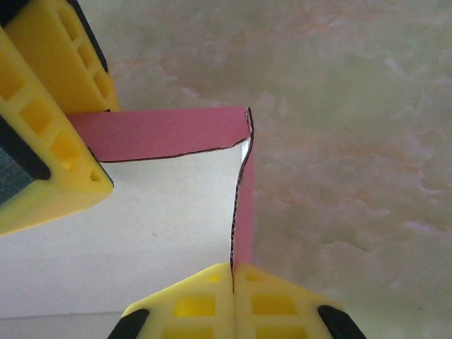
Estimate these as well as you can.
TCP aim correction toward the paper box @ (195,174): left 0.6 in, then up 1.0 in
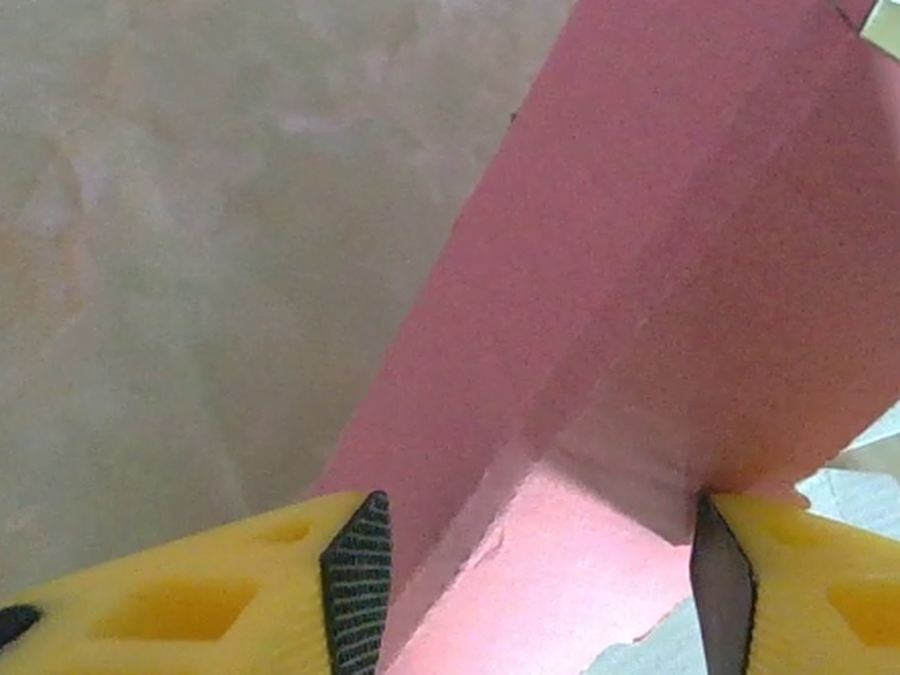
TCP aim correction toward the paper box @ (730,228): right 0.7 in, then up 1.5 in
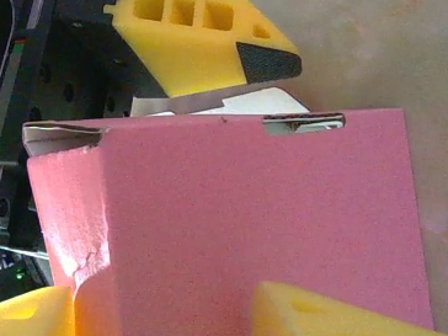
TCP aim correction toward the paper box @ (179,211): right 0.1 in, then up 0.9 in
